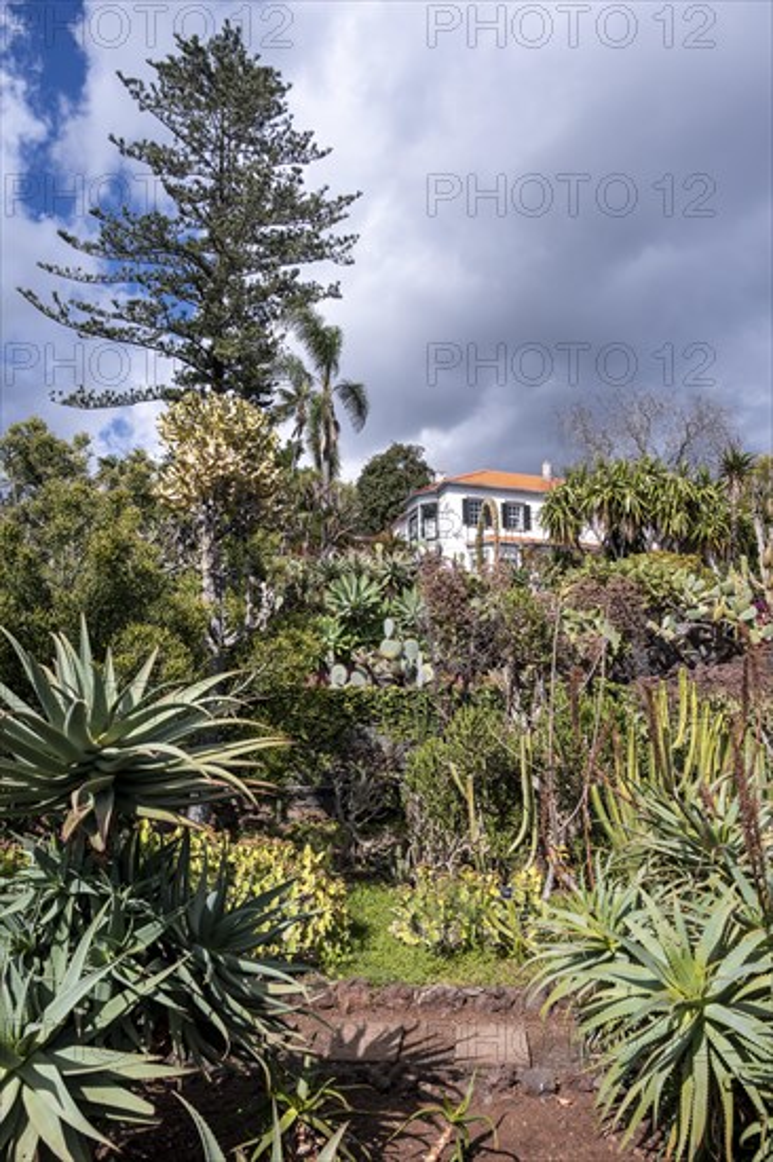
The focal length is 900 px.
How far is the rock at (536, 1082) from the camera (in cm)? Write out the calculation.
Endpoints: (519, 1081), (557, 1081)
Physical span ≈ 15.5 cm
Apparent span = 557 - 519 = 38 px
Distance from the camera = focal length * physical span / apparent span = 900 * 15.5 / 38 = 367.1 cm
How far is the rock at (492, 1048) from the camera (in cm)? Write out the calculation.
Endpoints: (454, 1044), (529, 1046)
Physical span ≈ 33.9 cm
Apparent span = sqrt((529 - 454)^2 + (1046 - 1044)^2) = 75 px
Distance from the camera = focal length * physical span / apparent span = 900 * 33.9 / 75 = 406.8 cm
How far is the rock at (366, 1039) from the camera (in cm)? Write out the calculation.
Endpoints: (329, 1040), (402, 1043)
Physical span ≈ 33.5 cm
Apparent span = sqrt((402 - 329)^2 + (1043 - 1040)^2) = 73 px
Distance from the camera = focal length * physical span / apparent span = 900 * 33.5 / 73 = 413.0 cm
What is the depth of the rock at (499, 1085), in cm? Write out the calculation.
Endpoints: (481, 1082), (519, 1082)
Physical span ≈ 15.2 cm
Apparent span = 519 - 481 = 38 px
Distance from the camera = focal length * physical span / apparent span = 900 * 15.2 / 38 = 360.0 cm
